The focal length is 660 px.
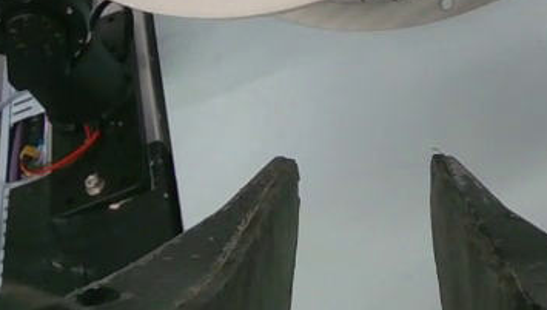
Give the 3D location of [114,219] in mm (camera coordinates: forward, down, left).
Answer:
(475, 42, 105)

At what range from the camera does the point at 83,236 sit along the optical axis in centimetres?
47.5

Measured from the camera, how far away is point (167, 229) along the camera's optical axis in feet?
1.500

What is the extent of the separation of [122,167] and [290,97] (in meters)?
0.129

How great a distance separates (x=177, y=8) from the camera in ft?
0.460

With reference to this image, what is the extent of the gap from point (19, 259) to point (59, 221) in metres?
0.035

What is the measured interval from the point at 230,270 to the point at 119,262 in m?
0.383

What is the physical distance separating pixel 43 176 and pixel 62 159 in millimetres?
19

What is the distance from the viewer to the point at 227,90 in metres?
0.519

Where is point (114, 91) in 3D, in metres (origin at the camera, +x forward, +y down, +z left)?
(0.516, -0.049, 0.117)

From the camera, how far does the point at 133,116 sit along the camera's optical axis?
518 mm

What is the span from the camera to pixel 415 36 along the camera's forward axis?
488 millimetres

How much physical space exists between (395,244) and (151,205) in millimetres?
172

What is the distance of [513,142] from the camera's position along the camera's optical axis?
0.409 m

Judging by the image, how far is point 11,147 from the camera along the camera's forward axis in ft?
1.812

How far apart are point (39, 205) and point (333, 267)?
0.227 metres

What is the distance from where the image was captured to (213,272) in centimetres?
8.6

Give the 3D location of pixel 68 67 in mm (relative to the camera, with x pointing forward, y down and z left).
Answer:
(472, -61, 138)
